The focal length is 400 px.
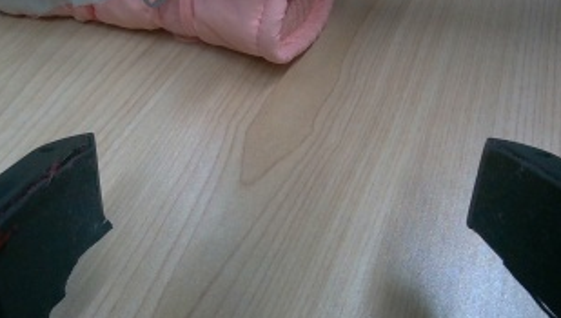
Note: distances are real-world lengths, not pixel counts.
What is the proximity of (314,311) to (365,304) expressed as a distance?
0.047 feet

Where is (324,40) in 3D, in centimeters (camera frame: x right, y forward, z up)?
(2.0, 18.1, 5.5)

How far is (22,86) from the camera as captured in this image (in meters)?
0.166

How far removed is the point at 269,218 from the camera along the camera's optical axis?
128 mm

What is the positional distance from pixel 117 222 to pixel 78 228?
50mm

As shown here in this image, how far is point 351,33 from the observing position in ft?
0.606

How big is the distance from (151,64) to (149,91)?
0.018 meters

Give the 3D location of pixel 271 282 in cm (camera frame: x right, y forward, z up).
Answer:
(-0.3, 11.7, -3.6)

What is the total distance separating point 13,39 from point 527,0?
0.843 ft

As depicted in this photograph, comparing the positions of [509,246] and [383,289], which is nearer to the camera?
[509,246]

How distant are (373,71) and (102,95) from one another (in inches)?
4.57

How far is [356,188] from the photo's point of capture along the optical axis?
0.445 ft

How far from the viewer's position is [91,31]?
18.9 centimetres

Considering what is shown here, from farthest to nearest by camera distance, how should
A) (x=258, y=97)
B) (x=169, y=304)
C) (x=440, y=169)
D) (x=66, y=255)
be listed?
1. (x=258, y=97)
2. (x=440, y=169)
3. (x=169, y=304)
4. (x=66, y=255)

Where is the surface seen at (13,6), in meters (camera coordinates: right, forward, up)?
(-0.136, 0.186, 0.078)

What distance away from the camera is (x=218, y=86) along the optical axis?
0.540ft

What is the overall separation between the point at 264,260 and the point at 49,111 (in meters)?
0.111

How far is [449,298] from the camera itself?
115 mm

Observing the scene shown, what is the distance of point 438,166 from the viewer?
0.141 m

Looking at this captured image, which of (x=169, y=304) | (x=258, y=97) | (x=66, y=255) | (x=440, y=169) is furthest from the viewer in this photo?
(x=258, y=97)

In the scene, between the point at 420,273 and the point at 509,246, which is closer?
the point at 509,246

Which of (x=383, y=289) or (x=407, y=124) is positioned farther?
(x=407, y=124)

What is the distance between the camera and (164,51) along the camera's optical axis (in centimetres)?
17.8
